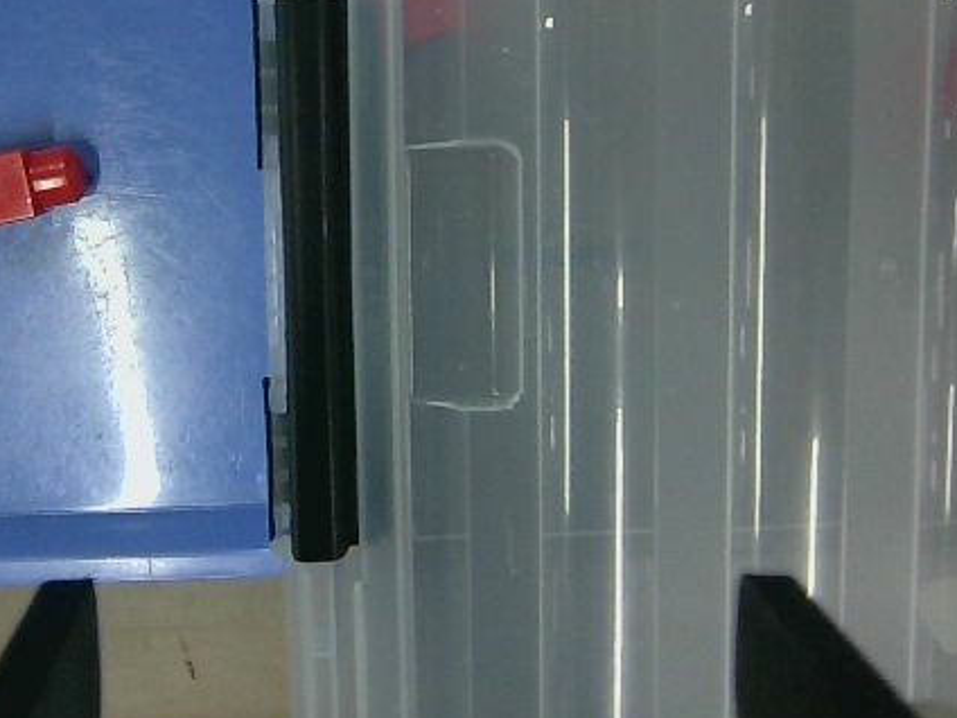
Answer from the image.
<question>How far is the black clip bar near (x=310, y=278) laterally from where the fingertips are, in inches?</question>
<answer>1 in to the left</answer>
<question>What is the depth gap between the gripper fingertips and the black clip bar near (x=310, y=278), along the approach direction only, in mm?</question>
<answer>approx. 163 mm</answer>
